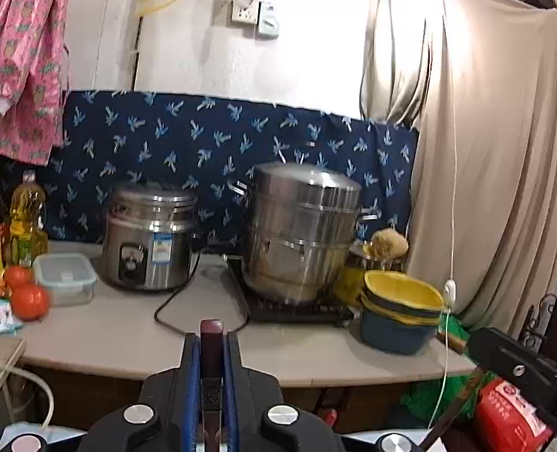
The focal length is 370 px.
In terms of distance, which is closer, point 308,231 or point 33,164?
point 308,231

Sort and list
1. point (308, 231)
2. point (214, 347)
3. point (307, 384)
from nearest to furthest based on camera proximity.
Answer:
point (214, 347)
point (307, 384)
point (308, 231)

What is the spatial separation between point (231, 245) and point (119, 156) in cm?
48.1

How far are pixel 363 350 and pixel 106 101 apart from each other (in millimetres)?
999

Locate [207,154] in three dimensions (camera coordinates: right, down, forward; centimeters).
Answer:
(-21.5, -22.0, 110.1)

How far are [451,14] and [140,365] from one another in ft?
4.471

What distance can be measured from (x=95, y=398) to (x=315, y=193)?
690 mm

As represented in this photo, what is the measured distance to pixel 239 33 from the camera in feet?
3.726

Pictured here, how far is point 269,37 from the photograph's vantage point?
1163 mm

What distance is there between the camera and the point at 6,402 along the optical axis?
523 mm

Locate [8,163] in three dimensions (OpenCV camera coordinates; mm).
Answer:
(-862, -220, 949)

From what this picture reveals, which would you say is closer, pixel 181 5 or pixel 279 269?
pixel 279 269

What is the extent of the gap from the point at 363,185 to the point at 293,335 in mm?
593

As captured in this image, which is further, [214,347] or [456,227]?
[456,227]

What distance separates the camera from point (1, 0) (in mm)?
685

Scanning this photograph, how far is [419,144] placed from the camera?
1.130 m

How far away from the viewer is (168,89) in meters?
1.122

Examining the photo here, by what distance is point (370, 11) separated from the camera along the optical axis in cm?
121.5

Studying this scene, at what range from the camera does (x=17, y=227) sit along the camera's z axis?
776 mm

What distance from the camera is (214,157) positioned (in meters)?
1.109

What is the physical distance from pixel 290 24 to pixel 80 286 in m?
1.083

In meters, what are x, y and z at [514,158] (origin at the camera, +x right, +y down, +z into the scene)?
(0.854, -0.246, 1.104)

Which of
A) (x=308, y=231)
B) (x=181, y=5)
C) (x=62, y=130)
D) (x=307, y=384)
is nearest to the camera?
(x=307, y=384)
